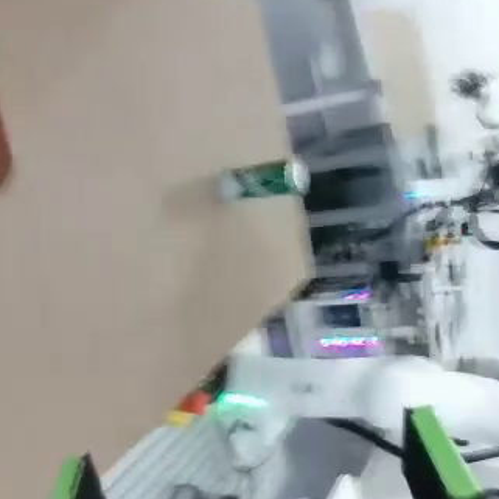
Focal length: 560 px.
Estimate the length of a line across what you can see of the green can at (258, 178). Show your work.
True size ≈ 14.1 cm
Edges: (219, 181), (309, 175)
Size in the image = √((309 − 219)² + (181 − 175)²) = 90 px
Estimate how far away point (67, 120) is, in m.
0.594
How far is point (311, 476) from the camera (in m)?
3.201
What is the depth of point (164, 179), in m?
0.741
